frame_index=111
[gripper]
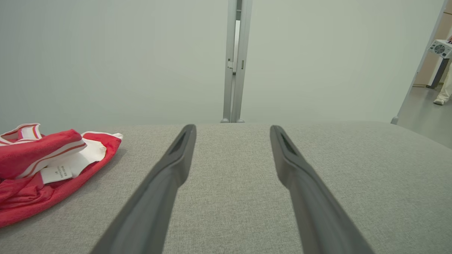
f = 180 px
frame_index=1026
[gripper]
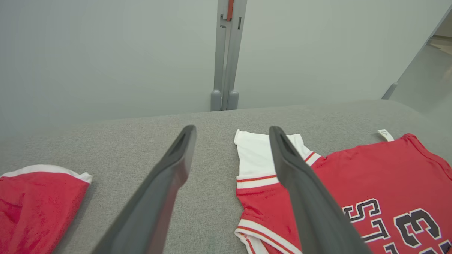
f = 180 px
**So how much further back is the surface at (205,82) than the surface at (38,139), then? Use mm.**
The surface at (205,82) is farther by 352 millimeters.

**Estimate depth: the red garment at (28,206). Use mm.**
I'd say 201 millimeters.

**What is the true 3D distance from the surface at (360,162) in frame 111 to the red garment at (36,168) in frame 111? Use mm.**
My estimate is 535 millimeters.

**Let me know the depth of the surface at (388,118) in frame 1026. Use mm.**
Close to 466 millimeters.

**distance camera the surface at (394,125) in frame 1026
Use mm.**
Somewhere near 442 millimeters.

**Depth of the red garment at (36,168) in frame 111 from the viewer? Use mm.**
Close to 229 millimeters.

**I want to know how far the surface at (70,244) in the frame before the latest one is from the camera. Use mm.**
Somewhere near 203 millimeters.

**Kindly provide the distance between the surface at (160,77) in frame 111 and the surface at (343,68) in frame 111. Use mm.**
About 805 millimeters.

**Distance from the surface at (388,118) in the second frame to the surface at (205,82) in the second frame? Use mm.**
Around 565 millimeters, point to point.

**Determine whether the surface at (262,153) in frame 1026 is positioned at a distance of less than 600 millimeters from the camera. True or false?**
true

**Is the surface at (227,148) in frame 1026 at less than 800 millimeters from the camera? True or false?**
true

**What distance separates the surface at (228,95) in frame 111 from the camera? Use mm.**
797 millimeters from the camera.

